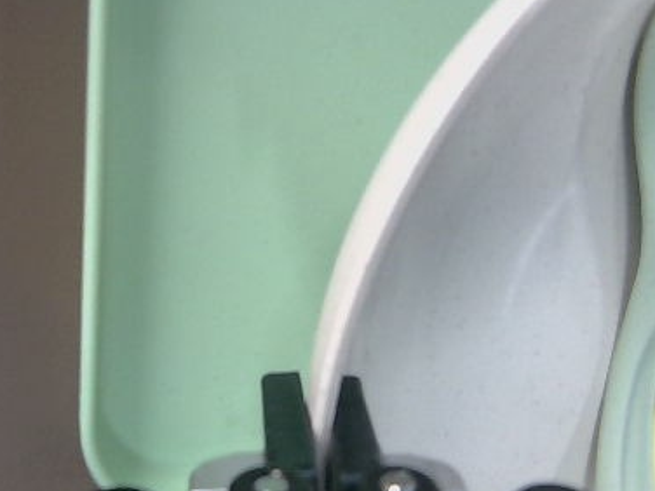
Is pixel [373, 148] nearer to the camera than pixel [138, 84], or the other way round? Return JSON.

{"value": "pixel [138, 84]"}

What's the range from the camera to pixel [194, 387]? (in m) Return JSON.

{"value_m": 0.217}

I'd like the distance from the camera to pixel [586, 152]. (in m) Return JSON.

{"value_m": 0.202}

Judge whether pixel [133, 387] lies more than 0.14 m away from the camera. Return JSON.

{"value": true}

What's the distance from my viewpoint to pixel [432, 448]? (in m) Return JSON.

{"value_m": 0.203}

What's the depth of pixel [488, 342] in this frame? (in m) Return JSON.

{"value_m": 0.208}

